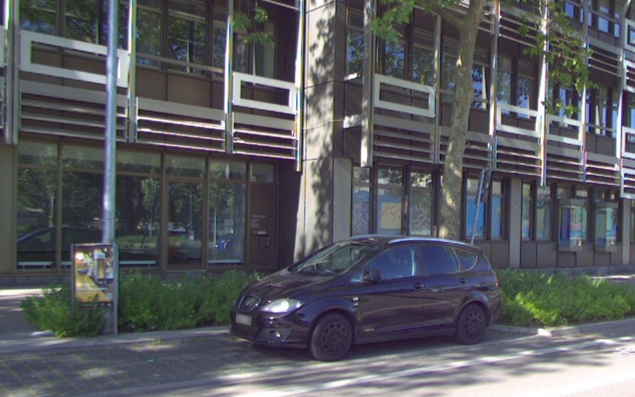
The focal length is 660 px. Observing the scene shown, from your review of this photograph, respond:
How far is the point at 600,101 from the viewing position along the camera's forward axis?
26.4 m

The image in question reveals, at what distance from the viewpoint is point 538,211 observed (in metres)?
22.8

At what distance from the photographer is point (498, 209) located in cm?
2244

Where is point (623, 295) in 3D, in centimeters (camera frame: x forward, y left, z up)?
(1288, -627, -189)

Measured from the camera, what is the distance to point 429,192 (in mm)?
20204

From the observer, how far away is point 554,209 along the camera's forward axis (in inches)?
927

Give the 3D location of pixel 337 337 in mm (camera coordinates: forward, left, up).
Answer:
(8393, -262, -1714)

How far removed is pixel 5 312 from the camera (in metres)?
11.3

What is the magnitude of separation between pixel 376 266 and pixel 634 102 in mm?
24857

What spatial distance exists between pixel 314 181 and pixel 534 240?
9.00 metres

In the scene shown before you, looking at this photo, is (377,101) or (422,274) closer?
(422,274)

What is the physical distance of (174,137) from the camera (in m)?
17.8

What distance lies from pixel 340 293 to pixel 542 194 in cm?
1671

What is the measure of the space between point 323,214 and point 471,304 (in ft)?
27.6

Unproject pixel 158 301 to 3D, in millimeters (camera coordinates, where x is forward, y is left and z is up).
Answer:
(10149, 2363, -1496)

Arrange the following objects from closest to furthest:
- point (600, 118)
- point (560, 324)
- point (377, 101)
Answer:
1. point (560, 324)
2. point (377, 101)
3. point (600, 118)

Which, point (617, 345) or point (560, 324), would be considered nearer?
point (617, 345)

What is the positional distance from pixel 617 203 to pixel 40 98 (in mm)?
20296

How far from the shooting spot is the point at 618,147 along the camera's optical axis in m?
25.7

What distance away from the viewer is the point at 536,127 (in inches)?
830

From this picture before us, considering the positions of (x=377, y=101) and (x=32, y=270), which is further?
(x=377, y=101)

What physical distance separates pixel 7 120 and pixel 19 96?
1431mm

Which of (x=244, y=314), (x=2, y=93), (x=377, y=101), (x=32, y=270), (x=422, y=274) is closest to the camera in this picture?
(x=244, y=314)
